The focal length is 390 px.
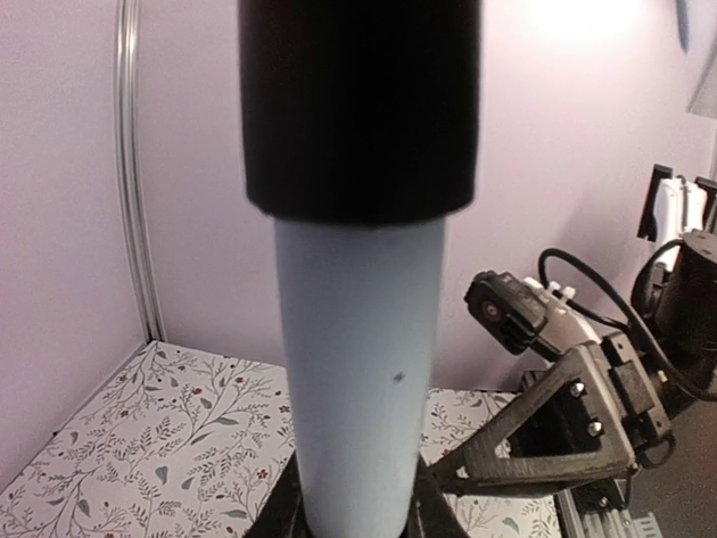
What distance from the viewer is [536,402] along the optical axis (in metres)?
0.15

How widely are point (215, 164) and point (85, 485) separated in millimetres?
517

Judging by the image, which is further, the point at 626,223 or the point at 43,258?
the point at 626,223

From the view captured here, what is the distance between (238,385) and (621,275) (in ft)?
2.22

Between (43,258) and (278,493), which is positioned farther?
(43,258)

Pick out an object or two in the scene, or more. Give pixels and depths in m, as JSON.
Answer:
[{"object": "black collar", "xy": [359, 99], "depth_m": 0.038}]

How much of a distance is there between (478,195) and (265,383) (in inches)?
17.73

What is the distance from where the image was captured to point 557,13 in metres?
0.43

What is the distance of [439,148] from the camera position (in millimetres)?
41

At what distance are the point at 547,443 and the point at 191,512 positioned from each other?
409 mm

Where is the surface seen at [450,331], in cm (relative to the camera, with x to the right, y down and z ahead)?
(15.6, 10.7, 64.3)

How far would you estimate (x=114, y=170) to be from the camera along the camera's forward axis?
0.57 m

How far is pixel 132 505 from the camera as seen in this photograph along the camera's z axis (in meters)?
0.36

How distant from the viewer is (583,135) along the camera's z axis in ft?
1.62

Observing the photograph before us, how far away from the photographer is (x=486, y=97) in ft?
1.64

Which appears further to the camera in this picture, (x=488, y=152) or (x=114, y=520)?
(x=488, y=152)

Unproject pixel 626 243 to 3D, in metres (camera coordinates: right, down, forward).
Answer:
(0.448, -0.041, 0.543)

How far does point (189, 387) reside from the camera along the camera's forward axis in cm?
58.0
